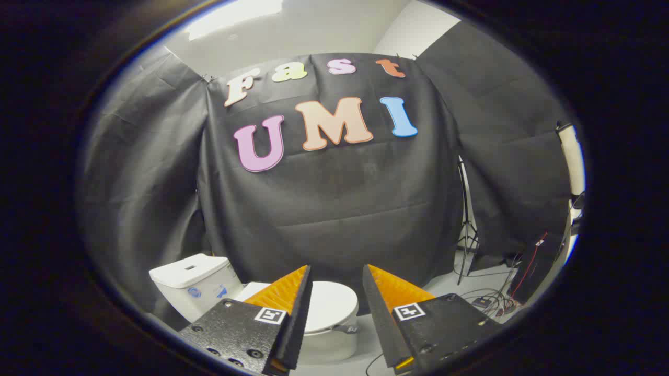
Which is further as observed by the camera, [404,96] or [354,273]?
[404,96]

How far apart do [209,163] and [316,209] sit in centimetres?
68.3

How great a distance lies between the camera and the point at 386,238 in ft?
2.346

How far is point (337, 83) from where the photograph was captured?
2.606 ft

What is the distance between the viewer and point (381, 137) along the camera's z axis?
77.2cm

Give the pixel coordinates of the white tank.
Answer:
[194, 285]

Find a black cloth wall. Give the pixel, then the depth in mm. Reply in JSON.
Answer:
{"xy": [334, 209], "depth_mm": 718}

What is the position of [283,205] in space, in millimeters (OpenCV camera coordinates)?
(-247, 69, 709)

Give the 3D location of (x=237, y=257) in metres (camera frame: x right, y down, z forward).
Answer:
(-0.512, 0.379, 0.665)

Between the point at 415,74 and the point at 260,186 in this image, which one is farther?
the point at 415,74

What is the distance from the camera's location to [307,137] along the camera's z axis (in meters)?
0.749

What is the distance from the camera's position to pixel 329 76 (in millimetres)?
800

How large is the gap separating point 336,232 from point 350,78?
1017 mm

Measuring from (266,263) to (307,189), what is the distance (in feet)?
1.471

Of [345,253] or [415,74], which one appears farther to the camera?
[415,74]

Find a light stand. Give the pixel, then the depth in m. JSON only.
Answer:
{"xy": [467, 225], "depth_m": 0.843}

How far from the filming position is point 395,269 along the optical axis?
70.4 cm

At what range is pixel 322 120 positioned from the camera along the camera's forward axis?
761mm

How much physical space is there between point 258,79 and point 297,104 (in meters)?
0.486

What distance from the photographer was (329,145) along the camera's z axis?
750 millimetres

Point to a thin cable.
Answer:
(372,362)
